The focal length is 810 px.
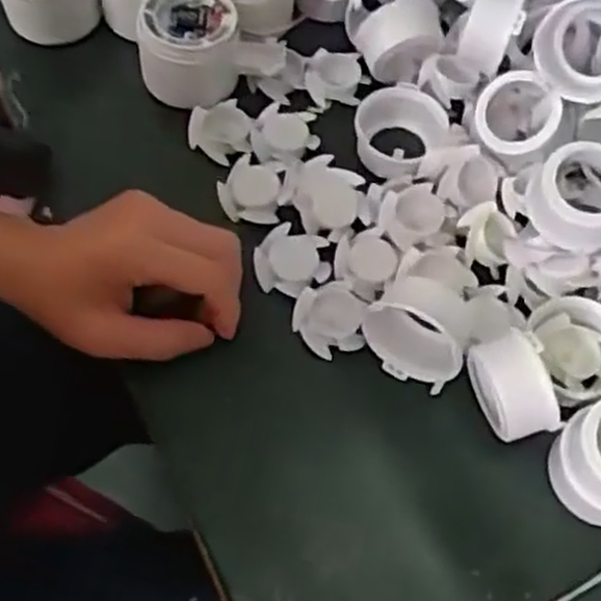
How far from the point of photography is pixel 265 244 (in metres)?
0.439

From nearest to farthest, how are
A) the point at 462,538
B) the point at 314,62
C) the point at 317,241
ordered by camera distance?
the point at 462,538 < the point at 317,241 < the point at 314,62

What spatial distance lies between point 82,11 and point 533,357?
0.338m

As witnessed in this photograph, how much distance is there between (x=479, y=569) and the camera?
1.254 ft

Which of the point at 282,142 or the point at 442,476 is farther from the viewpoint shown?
the point at 282,142

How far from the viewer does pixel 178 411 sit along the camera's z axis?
1.372 feet

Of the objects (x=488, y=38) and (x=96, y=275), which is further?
(x=488, y=38)

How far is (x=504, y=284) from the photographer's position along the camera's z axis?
43.8 cm

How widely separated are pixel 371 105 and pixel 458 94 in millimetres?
53

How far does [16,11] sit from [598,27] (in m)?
0.348

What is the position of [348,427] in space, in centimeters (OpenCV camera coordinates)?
(2.5, 6.5, 41.6)

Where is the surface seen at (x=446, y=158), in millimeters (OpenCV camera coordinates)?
(81, -79, 448)

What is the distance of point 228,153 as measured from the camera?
470mm

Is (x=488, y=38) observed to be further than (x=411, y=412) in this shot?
Yes

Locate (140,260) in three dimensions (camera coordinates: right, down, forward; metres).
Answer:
(-0.076, -0.019, 0.393)

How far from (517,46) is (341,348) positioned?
0.708 feet

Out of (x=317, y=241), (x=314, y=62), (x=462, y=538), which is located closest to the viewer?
(x=462, y=538)

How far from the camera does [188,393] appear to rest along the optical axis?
0.422m

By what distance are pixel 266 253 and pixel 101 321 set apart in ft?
0.310

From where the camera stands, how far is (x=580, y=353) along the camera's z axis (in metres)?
0.420

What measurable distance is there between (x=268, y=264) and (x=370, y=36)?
16.4cm

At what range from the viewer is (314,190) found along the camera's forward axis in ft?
1.484

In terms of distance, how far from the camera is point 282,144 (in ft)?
1.564
